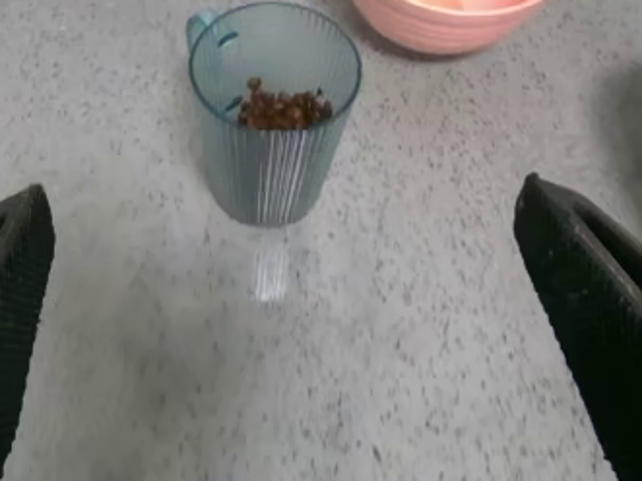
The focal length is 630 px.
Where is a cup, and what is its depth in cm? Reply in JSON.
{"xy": [276, 144], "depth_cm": 29.5}
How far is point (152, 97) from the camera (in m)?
0.43
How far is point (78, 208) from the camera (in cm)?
39.2
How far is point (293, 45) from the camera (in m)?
0.34
